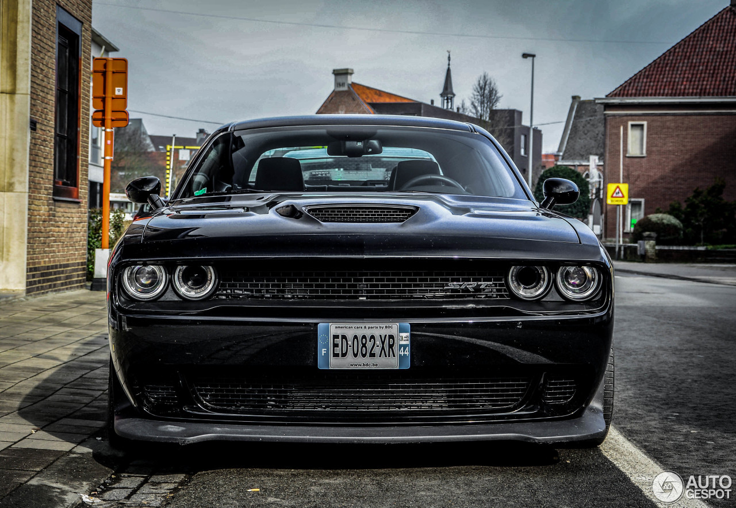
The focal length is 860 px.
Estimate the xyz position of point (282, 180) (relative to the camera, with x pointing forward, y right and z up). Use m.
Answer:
(4.35, -0.43, 0.37)

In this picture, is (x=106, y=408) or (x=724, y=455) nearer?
(x=724, y=455)

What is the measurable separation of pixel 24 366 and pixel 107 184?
6.26 m

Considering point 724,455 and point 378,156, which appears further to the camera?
point 378,156

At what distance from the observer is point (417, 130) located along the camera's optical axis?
15.7 feet

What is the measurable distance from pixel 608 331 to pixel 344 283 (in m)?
1.00

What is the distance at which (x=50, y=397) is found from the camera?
482cm

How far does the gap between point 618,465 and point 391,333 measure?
1321mm

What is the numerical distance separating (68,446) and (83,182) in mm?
8615

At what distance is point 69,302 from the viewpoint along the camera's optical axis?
9766mm

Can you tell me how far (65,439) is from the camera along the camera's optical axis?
3.93m

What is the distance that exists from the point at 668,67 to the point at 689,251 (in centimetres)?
1537

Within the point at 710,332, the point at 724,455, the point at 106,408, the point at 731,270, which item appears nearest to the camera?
the point at 724,455

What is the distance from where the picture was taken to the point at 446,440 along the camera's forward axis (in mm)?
3088

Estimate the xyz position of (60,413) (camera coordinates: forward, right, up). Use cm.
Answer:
(443, -158, -82)

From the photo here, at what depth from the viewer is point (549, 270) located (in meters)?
3.20

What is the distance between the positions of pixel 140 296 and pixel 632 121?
128 feet

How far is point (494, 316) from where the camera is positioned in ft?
10.1

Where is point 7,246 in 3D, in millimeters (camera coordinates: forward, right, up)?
(9461, -3954, 82)

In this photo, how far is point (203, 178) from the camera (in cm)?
456

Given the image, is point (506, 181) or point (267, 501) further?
point (506, 181)

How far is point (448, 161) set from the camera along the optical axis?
4.67 metres

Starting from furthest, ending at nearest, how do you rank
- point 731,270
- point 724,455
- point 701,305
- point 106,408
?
point 731,270 → point 701,305 → point 106,408 → point 724,455
